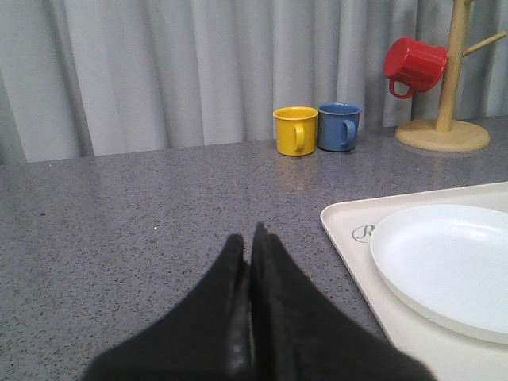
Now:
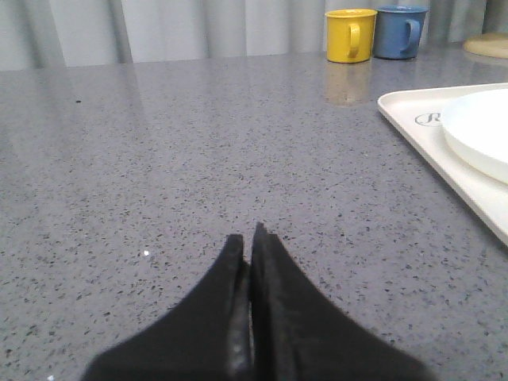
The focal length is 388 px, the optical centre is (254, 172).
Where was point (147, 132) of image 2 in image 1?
[112, 256]
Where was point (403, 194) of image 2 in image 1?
hidden
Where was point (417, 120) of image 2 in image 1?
[353, 234]
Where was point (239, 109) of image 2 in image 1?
[198, 221]
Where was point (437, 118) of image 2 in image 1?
[371, 232]
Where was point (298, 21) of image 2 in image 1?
[250, 112]
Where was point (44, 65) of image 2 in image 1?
[4, 161]
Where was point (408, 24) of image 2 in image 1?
[345, 124]
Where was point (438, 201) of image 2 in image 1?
hidden
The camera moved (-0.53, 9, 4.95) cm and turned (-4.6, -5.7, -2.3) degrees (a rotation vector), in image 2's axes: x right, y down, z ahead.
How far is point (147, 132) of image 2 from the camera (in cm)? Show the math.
Same point in image 1: (112, 256)
Lens distortion: small
With the camera's turn undone = (112, 256) rotated by (4.6, 5.7, 2.3) degrees = (153, 217)
Disparity in y = 217 - 132 = 85 px
Pixels from centre = 217 - 172 = 45 px
Depth = (focal length * move down - pixels from centre * move ahead) / disparity = (388 * 9 - 45 * 4.95) / 85 = (3492 - 222.75) / 85 = 3269.25 / 85 = 38.5 cm
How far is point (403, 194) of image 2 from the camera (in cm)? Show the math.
Same point in image 1: hidden, so can't triangulate
Depth by eye: about 26.4 cm
